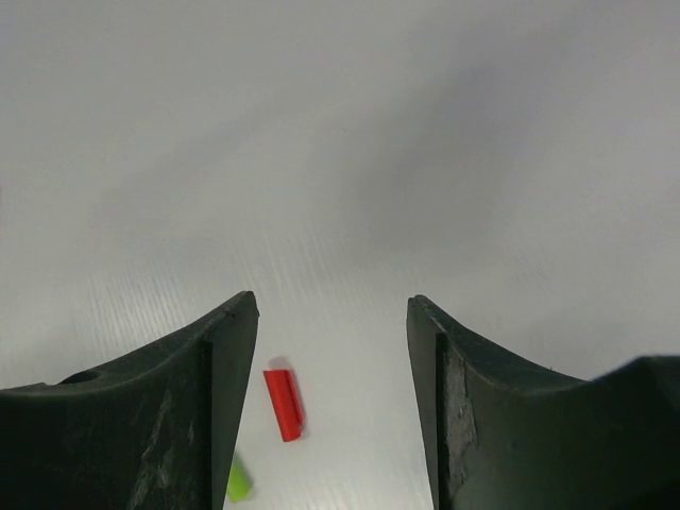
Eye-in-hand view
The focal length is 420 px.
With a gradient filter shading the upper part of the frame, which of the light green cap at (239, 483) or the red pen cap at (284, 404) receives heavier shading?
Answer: the red pen cap
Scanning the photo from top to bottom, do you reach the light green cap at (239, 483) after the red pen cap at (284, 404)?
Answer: yes
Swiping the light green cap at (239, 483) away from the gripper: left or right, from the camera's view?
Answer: left
